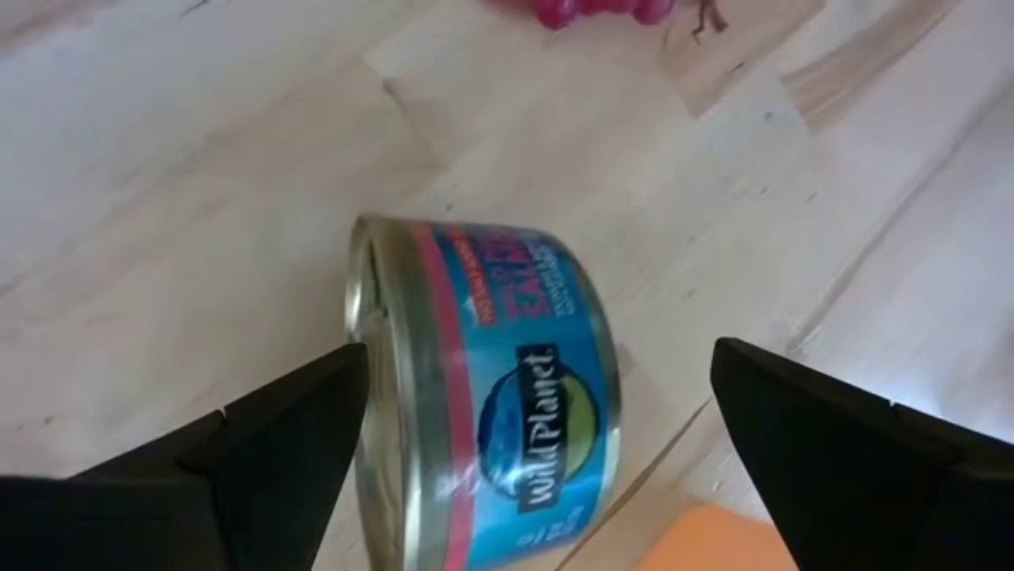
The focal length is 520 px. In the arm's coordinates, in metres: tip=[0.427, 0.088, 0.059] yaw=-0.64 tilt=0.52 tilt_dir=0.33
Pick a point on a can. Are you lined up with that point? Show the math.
Can: at (477, 381)
Going straight down, the gripper lands at: (554, 367)
Gap right in the image ≈ -0.021 m
Gap up in the image ≈ 0.000 m
Image right, in the arm's axes = (cos(yaw), sin(yaw)) = (cos(-0.64), sin(-0.64)) = (0.802, -0.597)
Image up, in the arm's axes = (-sin(yaw), cos(yaw)) = (0.597, 0.802)
Move = gap right * image right + gap up * image up = -0.021 * (0.802, -0.597) + 0.000 * (0.597, 0.802) = (-0.017, 0.013) m
New position = tip + move = (0.427, 0.088) + (-0.017, 0.013) = (0.410, 0.101) m
Length of the move = sqrt((-0.017)^2 + 0.013^2) = 0.021 m
Lined up (within 0.02 m)? 0.021 >= 0.02, so no
